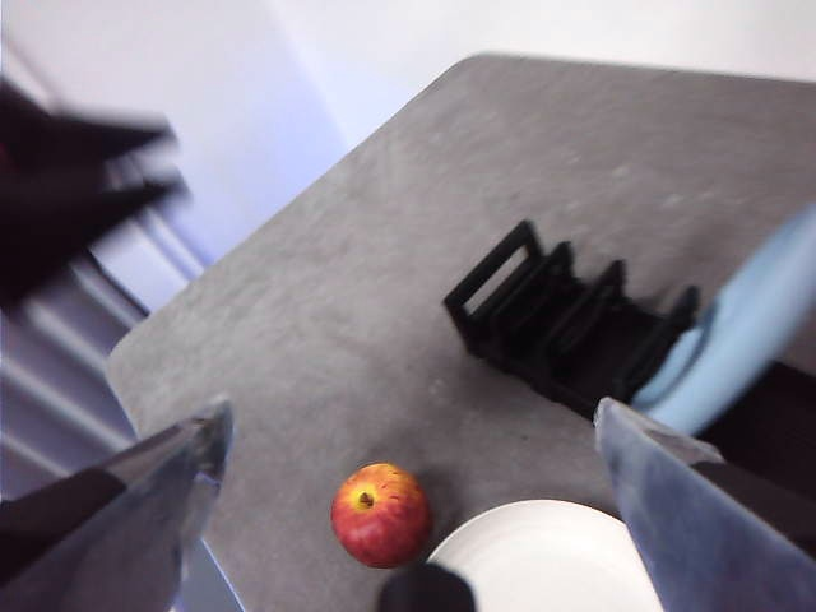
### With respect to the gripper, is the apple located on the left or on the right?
left

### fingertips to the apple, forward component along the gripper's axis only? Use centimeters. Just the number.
21.8

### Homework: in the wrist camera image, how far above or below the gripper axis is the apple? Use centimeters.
down by 21.9

